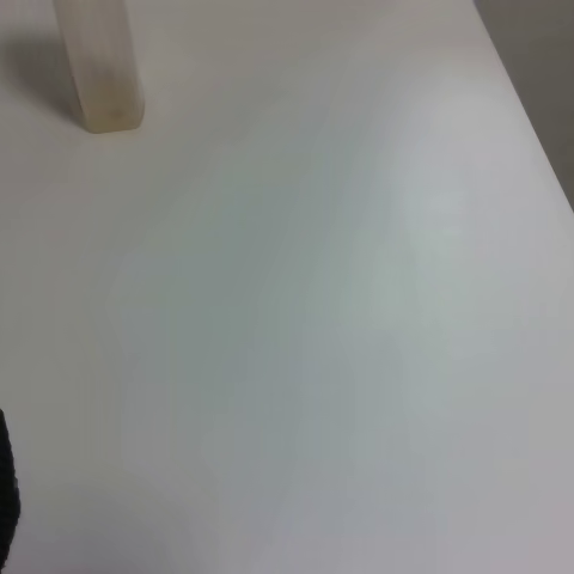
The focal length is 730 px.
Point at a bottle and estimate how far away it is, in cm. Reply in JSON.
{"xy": [96, 32], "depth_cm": 44.5}
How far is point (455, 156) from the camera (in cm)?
50.7
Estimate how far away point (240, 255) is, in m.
0.43
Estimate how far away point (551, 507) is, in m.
0.34
